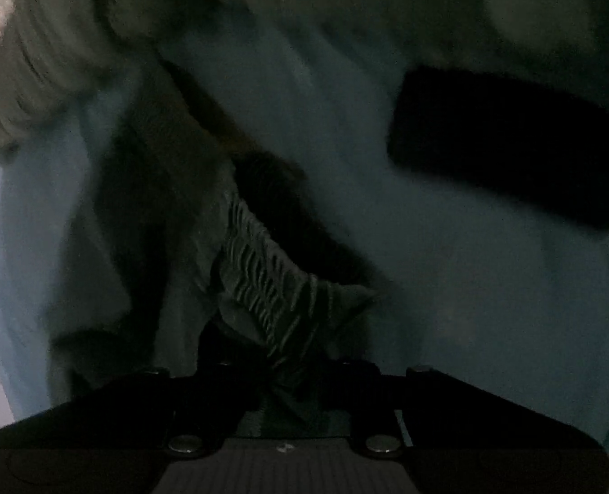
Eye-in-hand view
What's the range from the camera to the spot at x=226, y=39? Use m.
Roughly 0.267 meters from the viewpoint.
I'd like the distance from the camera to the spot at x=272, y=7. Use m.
It's 0.212 meters away.
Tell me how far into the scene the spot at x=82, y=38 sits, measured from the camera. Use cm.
I'd say 23.0 centimeters.
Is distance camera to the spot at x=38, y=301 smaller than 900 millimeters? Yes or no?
yes
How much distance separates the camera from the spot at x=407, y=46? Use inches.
Around 7.6 inches.
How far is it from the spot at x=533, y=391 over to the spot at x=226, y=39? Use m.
My estimate is 0.364 meters.
